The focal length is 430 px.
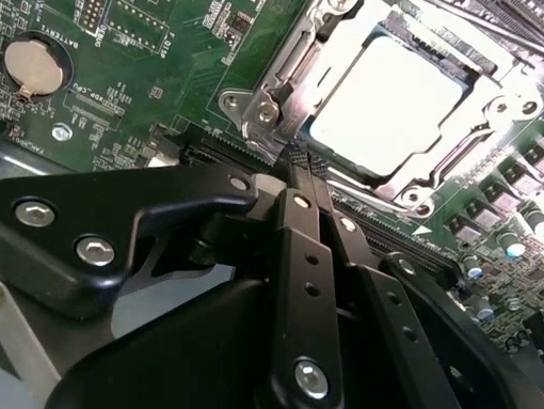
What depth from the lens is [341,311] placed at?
0.09 metres

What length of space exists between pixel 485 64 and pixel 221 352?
132mm

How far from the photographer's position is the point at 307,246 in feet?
0.32

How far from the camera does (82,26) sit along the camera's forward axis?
0.14m

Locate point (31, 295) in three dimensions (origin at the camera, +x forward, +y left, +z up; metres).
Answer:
(0.069, 0.040, -0.015)

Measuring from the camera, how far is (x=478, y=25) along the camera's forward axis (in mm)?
137

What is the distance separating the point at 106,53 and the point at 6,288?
105 millimetres

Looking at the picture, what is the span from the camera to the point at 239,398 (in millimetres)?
63

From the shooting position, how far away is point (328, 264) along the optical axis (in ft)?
0.31

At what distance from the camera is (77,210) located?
7.7 centimetres

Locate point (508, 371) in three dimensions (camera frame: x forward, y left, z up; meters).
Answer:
(0.092, -0.051, -0.036)

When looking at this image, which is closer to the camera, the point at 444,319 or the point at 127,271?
the point at 127,271

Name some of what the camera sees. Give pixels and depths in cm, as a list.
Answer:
- cpu (395, 108): 14.8 cm

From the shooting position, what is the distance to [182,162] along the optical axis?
0.16 meters

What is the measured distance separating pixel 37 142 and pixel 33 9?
53mm

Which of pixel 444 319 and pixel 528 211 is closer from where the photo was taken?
pixel 444 319

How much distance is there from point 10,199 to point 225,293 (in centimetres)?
4.2
